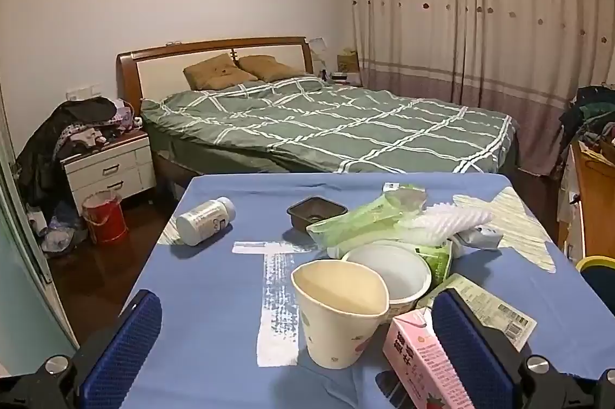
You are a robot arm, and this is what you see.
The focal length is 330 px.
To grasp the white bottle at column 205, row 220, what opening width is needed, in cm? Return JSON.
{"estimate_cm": 4.7}
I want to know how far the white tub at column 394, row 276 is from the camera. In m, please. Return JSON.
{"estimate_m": 0.354}
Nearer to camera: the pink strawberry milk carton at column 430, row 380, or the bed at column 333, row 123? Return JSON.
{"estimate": "pink strawberry milk carton"}
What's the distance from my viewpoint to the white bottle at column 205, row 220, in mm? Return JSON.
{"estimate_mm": 443}
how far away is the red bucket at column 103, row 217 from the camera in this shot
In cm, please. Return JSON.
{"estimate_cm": 165.0}
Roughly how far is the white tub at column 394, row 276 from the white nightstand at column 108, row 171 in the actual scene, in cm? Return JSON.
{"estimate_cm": 189.0}
